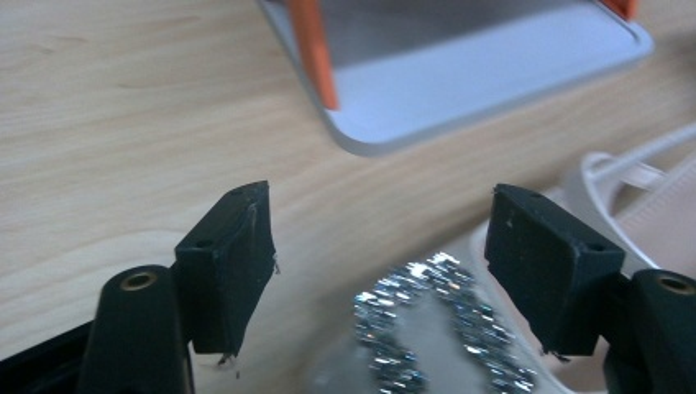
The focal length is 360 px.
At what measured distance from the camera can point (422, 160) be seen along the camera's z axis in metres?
0.19

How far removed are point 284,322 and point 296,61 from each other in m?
0.15

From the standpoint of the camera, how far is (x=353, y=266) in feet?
0.53

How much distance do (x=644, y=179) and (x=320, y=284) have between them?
0.18m

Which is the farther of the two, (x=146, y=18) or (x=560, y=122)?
(x=146, y=18)

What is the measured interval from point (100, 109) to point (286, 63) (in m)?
0.11

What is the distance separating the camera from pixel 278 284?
0.15 meters

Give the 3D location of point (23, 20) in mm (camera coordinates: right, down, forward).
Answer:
(-210, -115, 231)

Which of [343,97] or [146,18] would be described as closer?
[343,97]

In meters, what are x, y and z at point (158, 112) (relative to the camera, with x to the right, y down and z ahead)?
(-0.106, -0.047, 0.200)

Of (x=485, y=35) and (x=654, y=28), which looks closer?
(x=485, y=35)

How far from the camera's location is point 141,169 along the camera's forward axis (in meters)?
0.18

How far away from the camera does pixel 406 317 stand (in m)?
0.15

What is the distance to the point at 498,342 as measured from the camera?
5.66 inches

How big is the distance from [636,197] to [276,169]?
0.625 ft

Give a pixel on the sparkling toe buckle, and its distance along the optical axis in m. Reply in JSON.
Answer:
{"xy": [435, 329], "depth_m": 0.146}

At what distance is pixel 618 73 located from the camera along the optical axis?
0.24 meters

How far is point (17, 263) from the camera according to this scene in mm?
153
